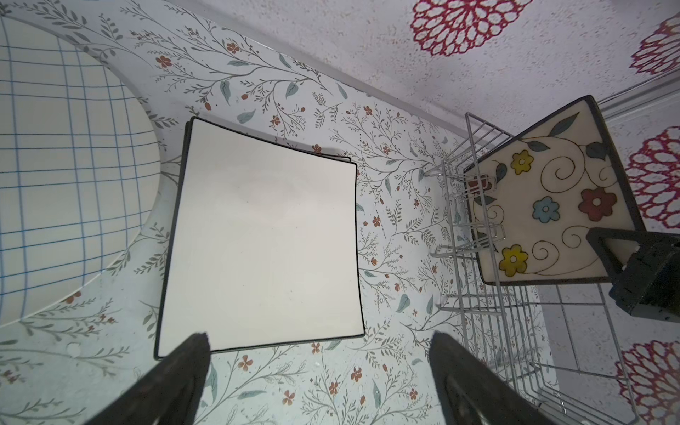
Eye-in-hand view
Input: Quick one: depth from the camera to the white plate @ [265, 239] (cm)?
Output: roughly 27.8 cm
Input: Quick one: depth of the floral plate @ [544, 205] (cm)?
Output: roughly 33.7 cm
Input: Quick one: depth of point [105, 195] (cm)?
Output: roughly 22.8 cm
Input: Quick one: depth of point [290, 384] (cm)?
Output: roughly 27.1 cm
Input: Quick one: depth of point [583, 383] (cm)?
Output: roughly 50.6 cm
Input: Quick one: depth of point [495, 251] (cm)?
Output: roughly 40.5 cm
